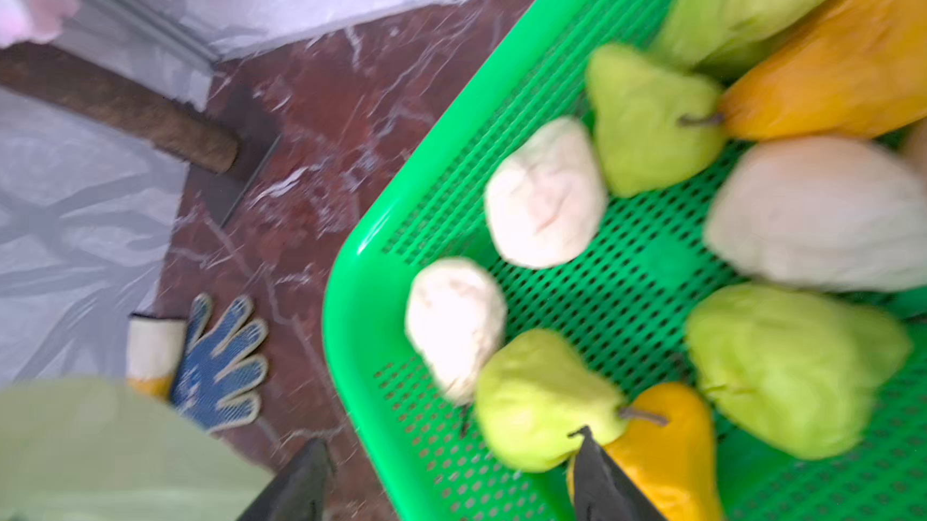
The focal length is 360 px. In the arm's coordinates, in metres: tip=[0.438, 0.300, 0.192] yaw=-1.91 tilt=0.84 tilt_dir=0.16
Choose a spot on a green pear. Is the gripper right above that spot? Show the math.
Green pear: at (539, 398)
Where the gripper would land: (547, 402)
Gap right in the picture: about -0.004 m
Gap up in the picture: about 0.002 m
Picture right, in the arm's axes = (cos(yaw), sin(yaw)) = (cos(-1.91), sin(-1.91)) = (-0.333, -0.943)
Picture up, in the arm's axes = (-sin(yaw), cos(yaw)) = (0.943, -0.333)
Move = gap right * picture right + gap up * picture up = -0.004 * (-0.333, -0.943) + 0.002 * (0.943, -0.333) = (0.003, 0.003) m
New position = tip + move = (0.438, 0.300) + (0.003, 0.003) = (0.441, 0.303) m
Length of the move = sqrt(0.003^2 + 0.003^2) = 0.004 m
Lined up (within 0.02 m)? 0.004 < 0.02, so yes
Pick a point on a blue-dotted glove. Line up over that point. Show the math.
Blue-dotted glove: at (217, 377)
Where the gripper would land: (547, 402)
Gap right in the picture: about -0.384 m
Gap up in the picture: about -0.008 m (as if seen from straight overhead; perspective puts the point's pixel above the landing spot)
Picture right, in the arm's axes = (cos(yaw), sin(yaw)) = (cos(-1.91), sin(-1.91)) = (-0.333, -0.943)
Picture up, in the arm's axes = (-sin(yaw), cos(yaw)) = (0.943, -0.333)
Move = gap right * picture right + gap up * picture up = -0.384 * (-0.333, -0.943) + (-0.008) * (0.943, -0.333) = (0.120, 0.365) m
New position = tip + move = (0.438, 0.300) + (0.120, 0.365) = (0.558, 0.665) m
Length of the move = sqrt(0.120^2 + 0.365^2) = 0.384 m
Lined up before moving (within 0.02 m)? 0.384 >= 0.02, so no
